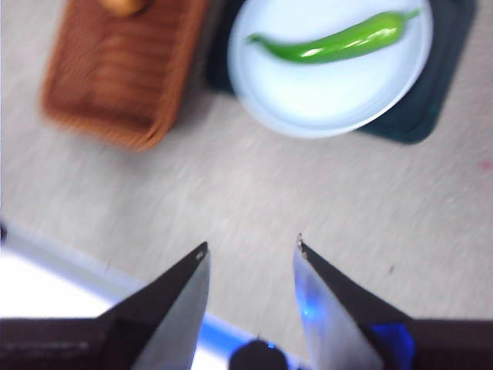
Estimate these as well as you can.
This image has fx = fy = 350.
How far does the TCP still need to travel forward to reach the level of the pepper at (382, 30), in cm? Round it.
27 cm ahead.
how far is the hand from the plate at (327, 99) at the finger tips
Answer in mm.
292 mm away.
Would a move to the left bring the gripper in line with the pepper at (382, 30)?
no
